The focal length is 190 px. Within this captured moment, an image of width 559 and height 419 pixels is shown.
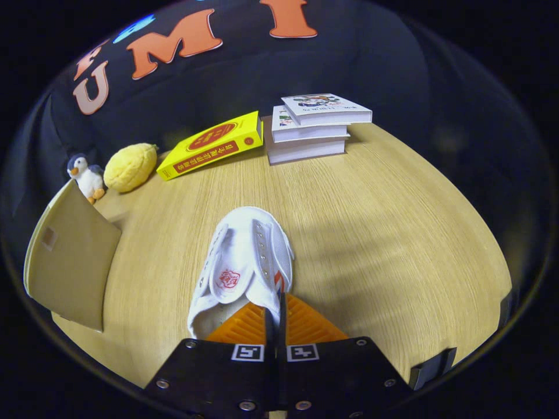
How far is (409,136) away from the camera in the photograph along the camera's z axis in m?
0.64

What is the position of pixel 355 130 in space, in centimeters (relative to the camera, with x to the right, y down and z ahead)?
(20.4, -24.6, 44.4)

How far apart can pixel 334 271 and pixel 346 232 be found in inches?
2.41

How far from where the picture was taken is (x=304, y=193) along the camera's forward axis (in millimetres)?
288

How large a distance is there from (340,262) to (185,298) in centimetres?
18.5

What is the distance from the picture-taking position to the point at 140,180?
0.41 metres

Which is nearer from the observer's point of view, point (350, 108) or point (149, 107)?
point (350, 108)

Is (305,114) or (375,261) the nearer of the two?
(375,261)

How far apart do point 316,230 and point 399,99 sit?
0.75 m

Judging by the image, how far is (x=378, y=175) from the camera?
0.969 feet

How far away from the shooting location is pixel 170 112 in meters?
0.54

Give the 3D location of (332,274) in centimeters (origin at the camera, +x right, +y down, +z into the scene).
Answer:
(5.6, 7.7, 18.3)

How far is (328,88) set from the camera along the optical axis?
0.52 m

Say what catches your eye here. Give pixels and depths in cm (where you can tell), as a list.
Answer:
- small penguin toy [84,174]
- wooden table [392,245]: 19.5 cm
- yellow book [211,145]: 35.3 cm
- yellow plush lemon [131,166]: 36.4 cm
- white canvas shoe [244,262]: 14.3 cm

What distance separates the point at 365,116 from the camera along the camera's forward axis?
31.3 centimetres

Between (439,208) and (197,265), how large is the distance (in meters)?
0.36

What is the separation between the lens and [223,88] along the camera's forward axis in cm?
50.6

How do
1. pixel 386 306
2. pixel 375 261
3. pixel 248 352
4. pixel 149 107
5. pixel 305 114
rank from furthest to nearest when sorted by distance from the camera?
pixel 149 107 → pixel 305 114 → pixel 375 261 → pixel 386 306 → pixel 248 352
